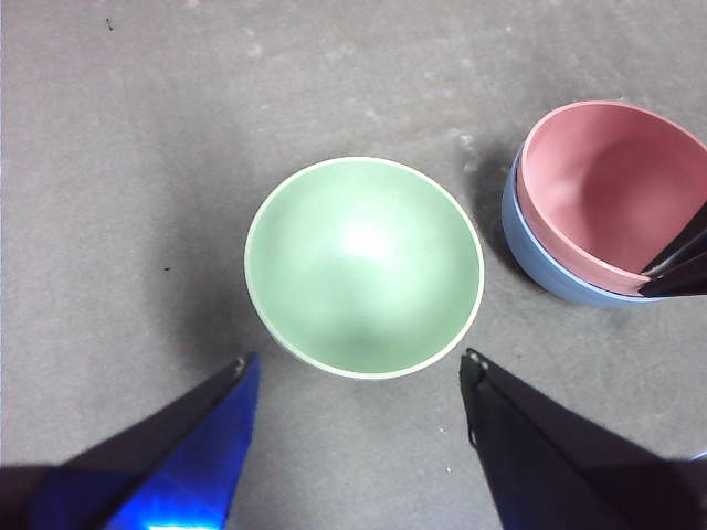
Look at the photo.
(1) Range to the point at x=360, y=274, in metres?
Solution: Roughly 0.386 metres
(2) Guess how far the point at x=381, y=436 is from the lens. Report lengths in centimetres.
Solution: Roughly 34.6 centimetres
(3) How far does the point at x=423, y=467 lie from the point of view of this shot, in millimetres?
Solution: Roughly 341 millimetres
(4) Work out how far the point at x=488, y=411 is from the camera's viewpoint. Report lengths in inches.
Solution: Roughly 4.3 inches
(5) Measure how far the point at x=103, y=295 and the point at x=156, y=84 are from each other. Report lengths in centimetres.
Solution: Roughly 19.7 centimetres
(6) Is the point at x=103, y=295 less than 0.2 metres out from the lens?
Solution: No
